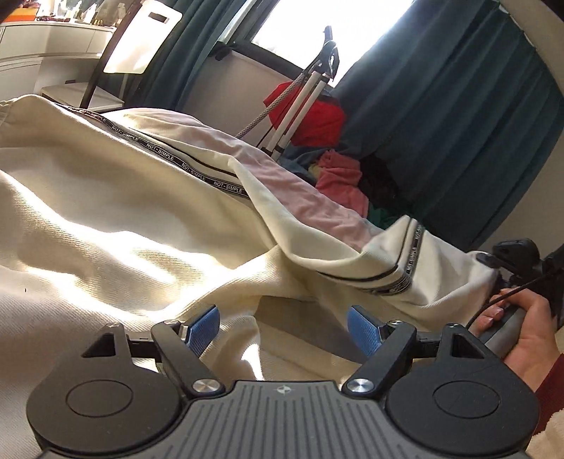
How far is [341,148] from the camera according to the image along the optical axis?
4.372 feet

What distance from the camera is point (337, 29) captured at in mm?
1158

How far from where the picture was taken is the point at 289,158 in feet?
4.431

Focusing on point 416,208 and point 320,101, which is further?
point 416,208

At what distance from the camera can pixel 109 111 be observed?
899 millimetres

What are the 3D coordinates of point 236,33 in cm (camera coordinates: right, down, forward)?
(-29.5, -132.9, 123.2)

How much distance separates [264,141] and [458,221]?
148.7cm

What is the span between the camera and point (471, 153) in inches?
52.66

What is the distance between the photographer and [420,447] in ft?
0.121

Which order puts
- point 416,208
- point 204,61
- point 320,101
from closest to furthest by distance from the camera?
point 320,101 < point 204,61 < point 416,208

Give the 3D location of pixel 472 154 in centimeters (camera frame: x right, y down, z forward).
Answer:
(124.5, -60.6, 133.3)

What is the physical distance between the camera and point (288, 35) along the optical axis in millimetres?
1236

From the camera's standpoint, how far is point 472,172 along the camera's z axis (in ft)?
4.671

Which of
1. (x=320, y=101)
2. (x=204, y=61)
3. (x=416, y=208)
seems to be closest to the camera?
(x=320, y=101)

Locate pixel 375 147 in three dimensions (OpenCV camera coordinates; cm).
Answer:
(54.1, -58.0, 141.7)

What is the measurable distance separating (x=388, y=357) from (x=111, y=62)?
1.195 meters

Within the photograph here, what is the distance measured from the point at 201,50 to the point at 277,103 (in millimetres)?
687

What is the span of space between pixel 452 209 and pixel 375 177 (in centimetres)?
75.0

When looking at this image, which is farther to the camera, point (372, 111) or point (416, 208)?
point (416, 208)

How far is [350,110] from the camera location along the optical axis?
4.225 ft

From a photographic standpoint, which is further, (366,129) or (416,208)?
(416,208)

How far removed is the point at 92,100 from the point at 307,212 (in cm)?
115.8

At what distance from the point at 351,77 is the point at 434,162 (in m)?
0.740
